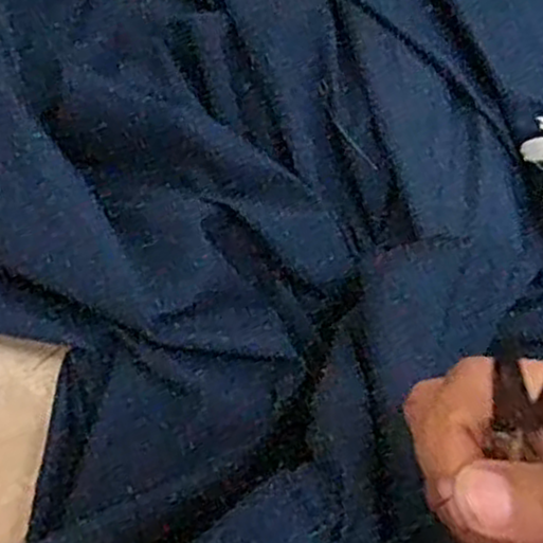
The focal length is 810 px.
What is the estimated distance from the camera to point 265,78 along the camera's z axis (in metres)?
0.443

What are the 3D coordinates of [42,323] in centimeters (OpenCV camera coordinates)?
(-11.1, 2.4, 40.5)

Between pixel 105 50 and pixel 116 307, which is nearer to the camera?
pixel 116 307

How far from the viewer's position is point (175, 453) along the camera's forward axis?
387 millimetres

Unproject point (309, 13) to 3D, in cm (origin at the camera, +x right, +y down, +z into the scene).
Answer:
(2.2, -14.9, 45.1)

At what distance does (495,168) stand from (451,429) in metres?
0.244

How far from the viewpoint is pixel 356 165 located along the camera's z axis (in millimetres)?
431

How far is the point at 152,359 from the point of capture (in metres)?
0.395

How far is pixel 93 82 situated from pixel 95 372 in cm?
16.0

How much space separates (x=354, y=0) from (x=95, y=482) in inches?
11.20

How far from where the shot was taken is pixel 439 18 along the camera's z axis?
440 millimetres

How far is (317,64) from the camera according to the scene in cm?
44.4

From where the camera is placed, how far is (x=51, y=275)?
15.95 inches

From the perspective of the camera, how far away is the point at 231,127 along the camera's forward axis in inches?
17.05

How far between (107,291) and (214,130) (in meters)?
0.103

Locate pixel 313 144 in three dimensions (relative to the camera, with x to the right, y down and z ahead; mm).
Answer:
(23, -69, 432)

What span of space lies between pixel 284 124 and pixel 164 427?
16.6 cm

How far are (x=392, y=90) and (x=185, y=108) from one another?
0.115m

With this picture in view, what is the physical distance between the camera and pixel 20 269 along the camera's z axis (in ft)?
1.345
